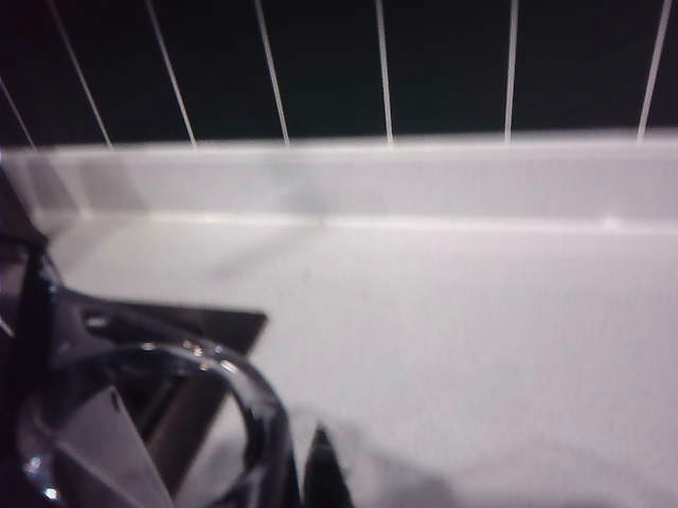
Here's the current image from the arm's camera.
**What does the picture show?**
A slightly blurry view of a pale counter with a raised back edge against a dark wall with light lines, and a glossy dark ring-shaped part at the lower left.

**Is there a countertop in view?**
Yes, a pale countertop fills much of the view.

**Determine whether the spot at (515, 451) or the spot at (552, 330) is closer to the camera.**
spot at (515, 451)

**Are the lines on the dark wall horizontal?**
No, the lines on the dark wall run roughly vertically, with some slanting.

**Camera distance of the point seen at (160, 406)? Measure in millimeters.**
236

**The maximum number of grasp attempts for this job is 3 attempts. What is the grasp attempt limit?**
The limit is 3 attempts.

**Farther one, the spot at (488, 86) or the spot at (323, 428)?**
spot at (488, 86)

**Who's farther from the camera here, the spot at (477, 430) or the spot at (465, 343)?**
spot at (465, 343)

